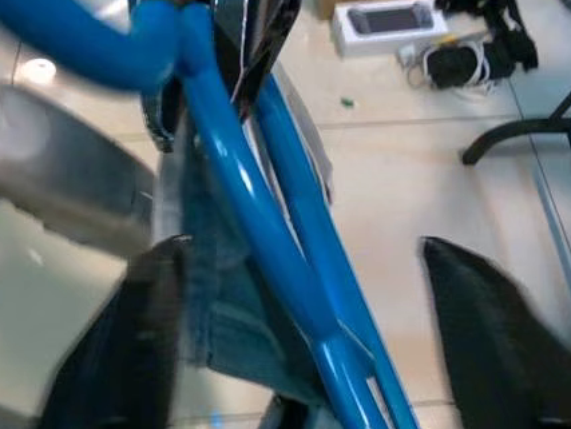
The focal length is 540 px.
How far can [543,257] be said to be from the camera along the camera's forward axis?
1050 millimetres

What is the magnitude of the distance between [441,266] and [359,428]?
41mm

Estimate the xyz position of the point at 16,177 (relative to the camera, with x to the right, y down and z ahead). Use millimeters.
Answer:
(-191, -27, 372)

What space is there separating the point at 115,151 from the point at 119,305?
39.0 centimetres

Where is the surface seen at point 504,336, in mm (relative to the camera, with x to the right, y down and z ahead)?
(32, 18, 82)

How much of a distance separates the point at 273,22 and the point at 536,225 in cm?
108.9

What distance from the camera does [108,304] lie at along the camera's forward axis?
8.6 centimetres

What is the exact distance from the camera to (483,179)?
3.662ft

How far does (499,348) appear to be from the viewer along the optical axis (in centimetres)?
8.1

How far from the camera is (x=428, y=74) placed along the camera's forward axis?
46.89 inches

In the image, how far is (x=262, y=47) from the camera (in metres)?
0.11

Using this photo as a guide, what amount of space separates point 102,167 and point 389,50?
97.4 centimetres

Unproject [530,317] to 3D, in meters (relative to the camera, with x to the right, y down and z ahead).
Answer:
(0.038, 0.016, 0.086)

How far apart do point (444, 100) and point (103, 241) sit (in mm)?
929

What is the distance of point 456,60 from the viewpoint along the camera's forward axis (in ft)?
3.92

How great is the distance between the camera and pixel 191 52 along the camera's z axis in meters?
0.10

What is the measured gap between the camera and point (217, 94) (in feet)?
0.32

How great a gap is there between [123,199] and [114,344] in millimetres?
393
